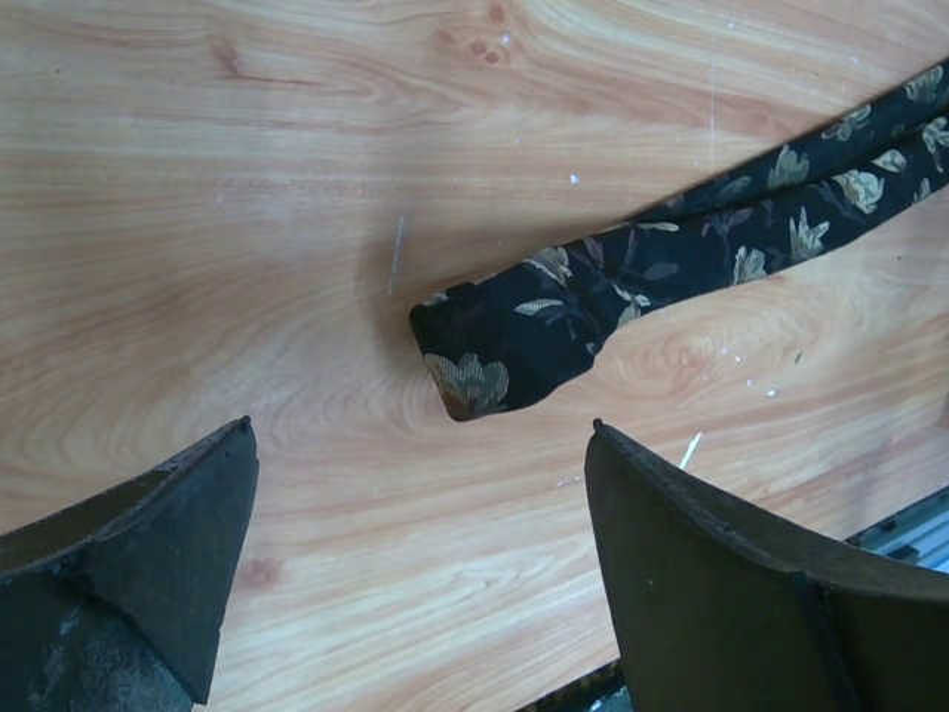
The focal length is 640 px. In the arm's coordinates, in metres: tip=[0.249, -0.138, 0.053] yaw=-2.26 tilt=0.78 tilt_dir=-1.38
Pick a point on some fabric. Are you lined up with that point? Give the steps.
Fabric: at (513, 330)
Spot straight below the gripper: (333, 377)
Error right in the picture ~ 0.035 m
Error up in the picture ~ 0.019 m
Picture right, in the arm's axes = (cos(yaw), sin(yaw)) = (cos(-2.26), sin(-2.26)) = (-0.636, -0.772)
Picture up, in the arm's axes = (-sin(yaw), cos(yaw)) = (0.772, -0.636)
Move = error right * picture right + error up * picture up = 0.035 * (-0.636, -0.772) + 0.019 * (0.772, -0.636) = (-0.008, -0.039) m
Goal = tip + move = (0.249, -0.138) + (-0.008, -0.039) = (0.241, -0.177) m
Distance to move = sqrt((-0.008)**2 + (-0.039)**2) = 0.040 m
Lined up (within 0.02 m)? 0.040 >= 0.02, so no
